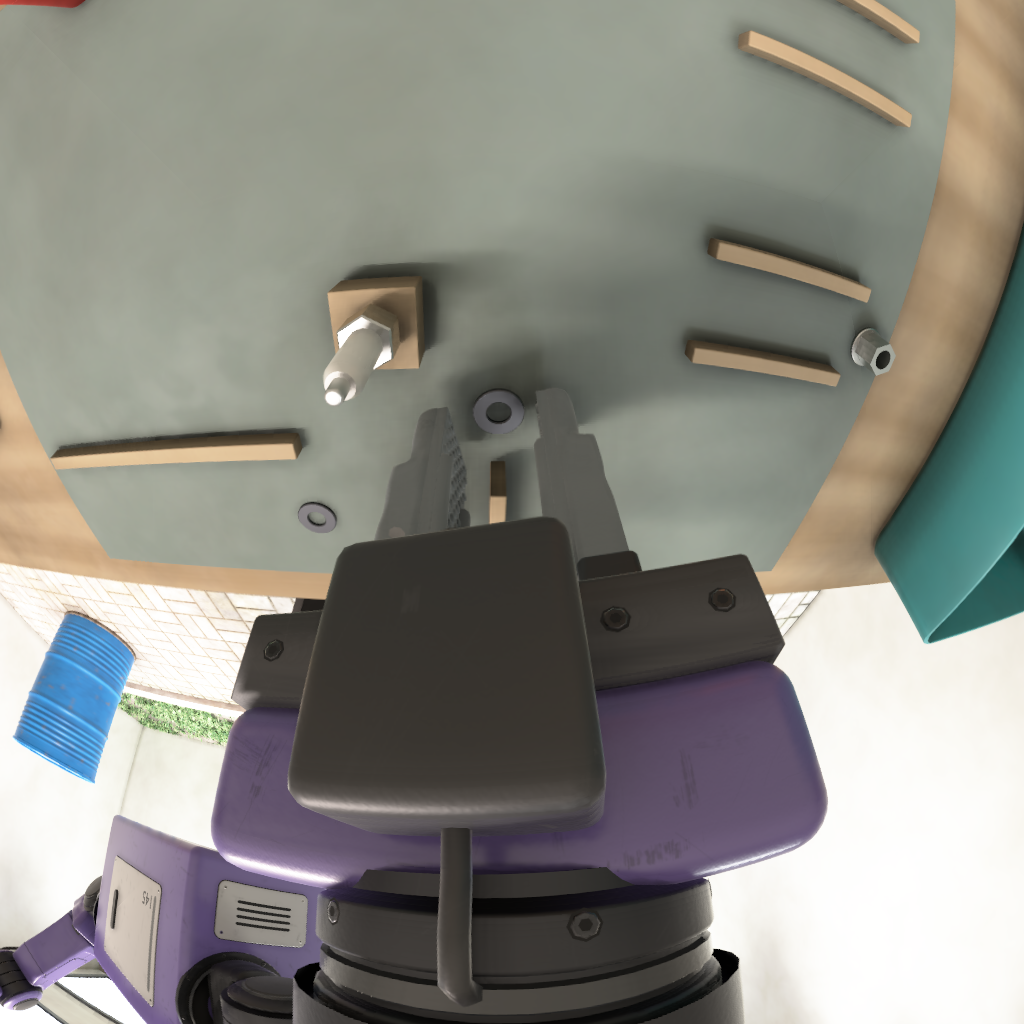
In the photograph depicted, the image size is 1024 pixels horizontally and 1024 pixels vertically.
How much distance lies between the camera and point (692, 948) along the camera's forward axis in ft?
0.118

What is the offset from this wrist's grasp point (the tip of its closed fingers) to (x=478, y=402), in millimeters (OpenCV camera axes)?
(-8, -12, 5)

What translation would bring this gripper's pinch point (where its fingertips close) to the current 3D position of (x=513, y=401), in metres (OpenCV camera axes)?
(0.005, -0.012, 0.005)

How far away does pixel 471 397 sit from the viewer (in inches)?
6.35

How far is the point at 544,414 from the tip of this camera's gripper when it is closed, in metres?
0.027

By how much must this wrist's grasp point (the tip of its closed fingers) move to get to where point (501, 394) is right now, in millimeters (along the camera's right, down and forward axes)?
(1, -14, 3)

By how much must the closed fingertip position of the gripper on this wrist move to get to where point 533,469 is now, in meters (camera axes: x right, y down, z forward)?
(0.013, 0.010, 0.029)

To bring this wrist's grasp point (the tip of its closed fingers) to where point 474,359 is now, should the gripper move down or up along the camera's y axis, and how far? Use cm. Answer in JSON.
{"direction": "up", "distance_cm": 2.5}

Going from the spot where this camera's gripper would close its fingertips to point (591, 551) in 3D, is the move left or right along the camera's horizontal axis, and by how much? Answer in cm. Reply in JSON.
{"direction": "right", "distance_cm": 2.1}

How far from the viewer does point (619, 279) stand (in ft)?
0.433

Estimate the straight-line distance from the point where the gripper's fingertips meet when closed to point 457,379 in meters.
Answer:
0.024

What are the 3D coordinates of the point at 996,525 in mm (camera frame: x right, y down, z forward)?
(249, 7, 140)

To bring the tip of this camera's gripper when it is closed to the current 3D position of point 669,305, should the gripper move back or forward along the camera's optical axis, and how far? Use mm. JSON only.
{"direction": "back", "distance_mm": 18}

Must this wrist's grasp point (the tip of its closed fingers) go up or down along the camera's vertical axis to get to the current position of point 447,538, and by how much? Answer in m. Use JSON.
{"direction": "down", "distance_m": 0.031}

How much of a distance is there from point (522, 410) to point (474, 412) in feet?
0.057

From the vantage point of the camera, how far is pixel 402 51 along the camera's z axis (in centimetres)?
7.9

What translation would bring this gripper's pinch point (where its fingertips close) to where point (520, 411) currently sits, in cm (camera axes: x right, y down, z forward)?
(0.8, -0.9, 0.8)

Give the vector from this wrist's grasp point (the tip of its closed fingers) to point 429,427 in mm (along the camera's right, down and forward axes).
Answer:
(-21, 1, -18)

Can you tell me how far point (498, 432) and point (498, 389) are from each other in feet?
0.059

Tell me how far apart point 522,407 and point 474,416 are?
0.018 meters
